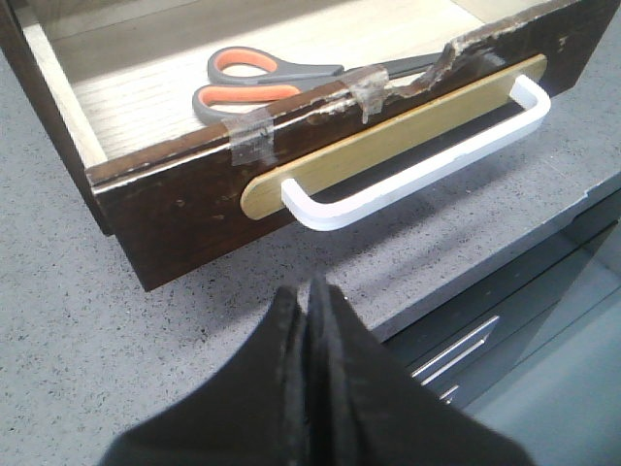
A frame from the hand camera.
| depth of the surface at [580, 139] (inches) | 17.7 |
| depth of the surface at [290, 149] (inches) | 8.3 |
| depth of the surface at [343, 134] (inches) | 8.8 |
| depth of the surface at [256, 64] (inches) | 13.5 |
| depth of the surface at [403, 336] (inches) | 15.3 |
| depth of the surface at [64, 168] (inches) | 17.4 |
